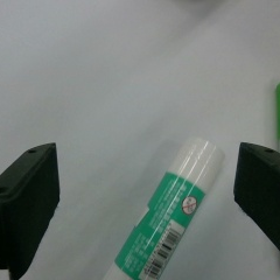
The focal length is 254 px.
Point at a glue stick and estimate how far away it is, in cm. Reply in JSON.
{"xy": [168, 212], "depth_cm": 13.4}
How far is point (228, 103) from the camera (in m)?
0.174
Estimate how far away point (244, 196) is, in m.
0.095
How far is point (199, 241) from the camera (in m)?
0.151
